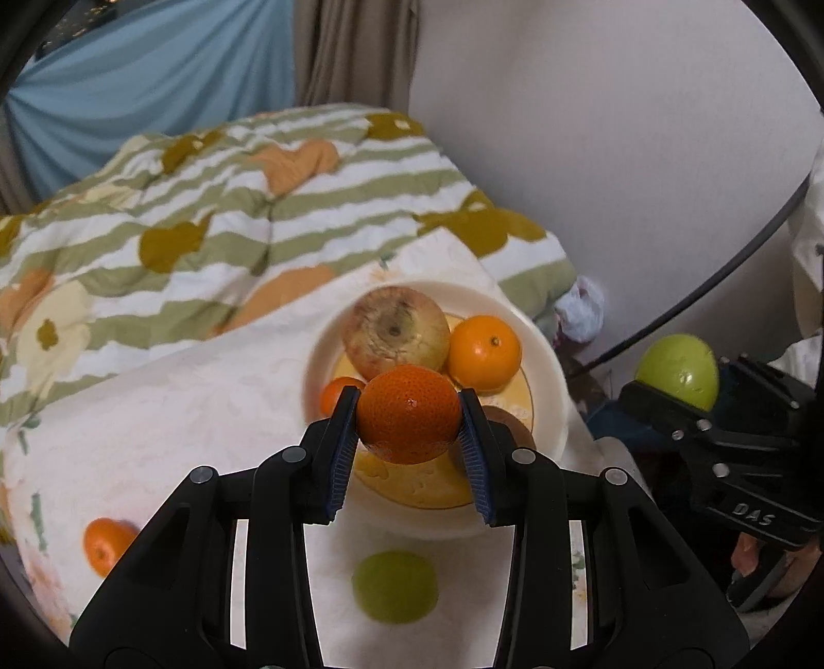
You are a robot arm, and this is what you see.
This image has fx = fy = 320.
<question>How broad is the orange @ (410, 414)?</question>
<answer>0.034 meters</answer>
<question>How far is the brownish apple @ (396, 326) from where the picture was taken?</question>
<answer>0.197 meters</answer>
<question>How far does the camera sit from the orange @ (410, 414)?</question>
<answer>0.092 meters</answer>
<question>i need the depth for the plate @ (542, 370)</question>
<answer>0.241 meters</answer>
